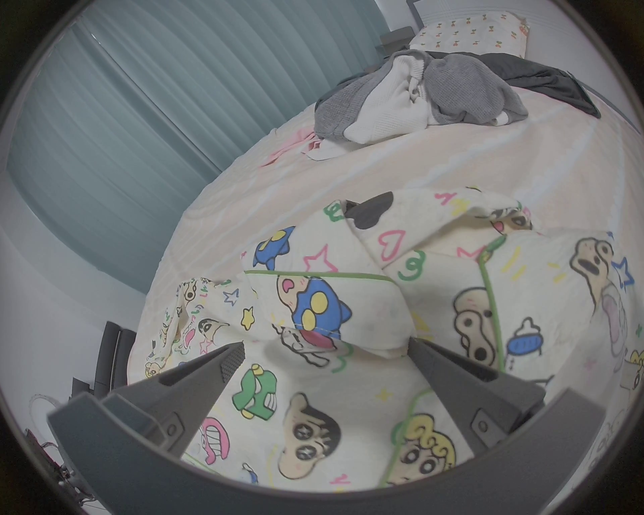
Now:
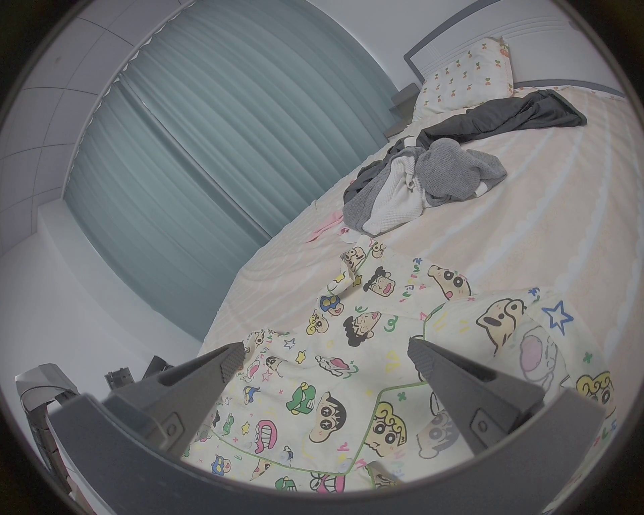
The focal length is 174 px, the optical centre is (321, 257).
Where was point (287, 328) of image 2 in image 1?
[229, 274]
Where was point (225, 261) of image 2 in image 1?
[169, 203]
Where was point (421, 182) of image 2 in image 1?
[429, 91]
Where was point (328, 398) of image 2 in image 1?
[304, 408]
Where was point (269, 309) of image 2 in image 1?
[209, 250]
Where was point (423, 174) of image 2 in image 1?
[435, 80]
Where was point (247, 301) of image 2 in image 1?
[187, 245]
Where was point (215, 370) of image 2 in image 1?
on the gripper
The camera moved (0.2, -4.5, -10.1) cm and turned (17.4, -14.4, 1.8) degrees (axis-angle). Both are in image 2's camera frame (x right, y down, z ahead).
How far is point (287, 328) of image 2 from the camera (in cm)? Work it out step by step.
Same point in image 1: (229, 274)
Lens distortion: too large to triangulate
Depth by eye ≈ 32.0 cm
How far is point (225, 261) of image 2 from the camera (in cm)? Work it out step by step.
Same point in image 1: (169, 203)
Lens distortion: too large to triangulate
Depth by eye ≈ 144.9 cm
